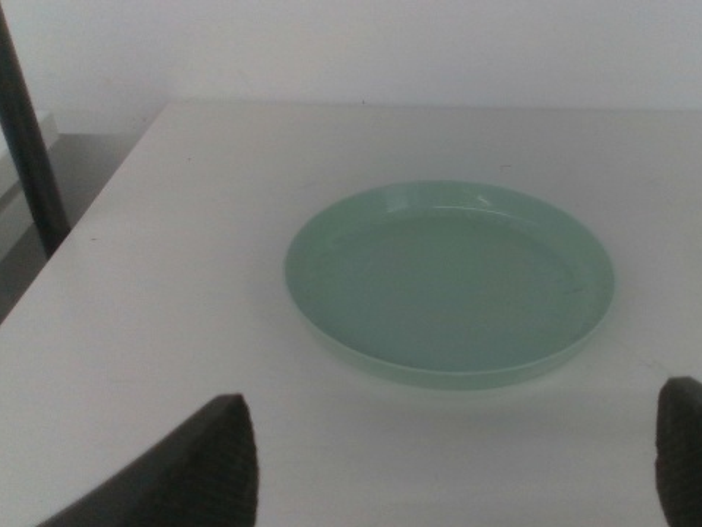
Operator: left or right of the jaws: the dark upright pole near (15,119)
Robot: left
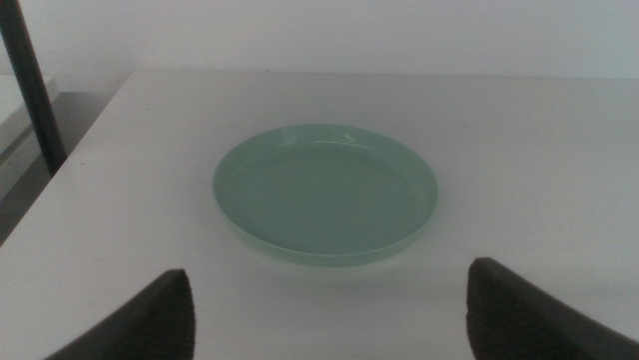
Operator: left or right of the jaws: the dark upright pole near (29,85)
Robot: left
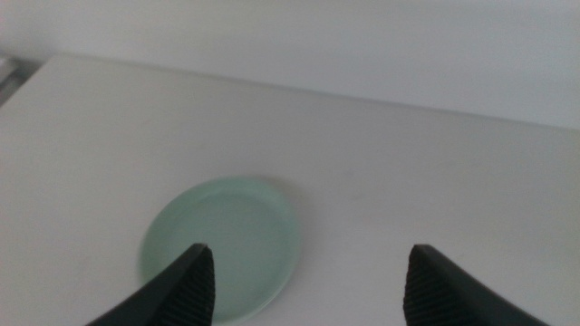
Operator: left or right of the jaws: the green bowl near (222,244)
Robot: left
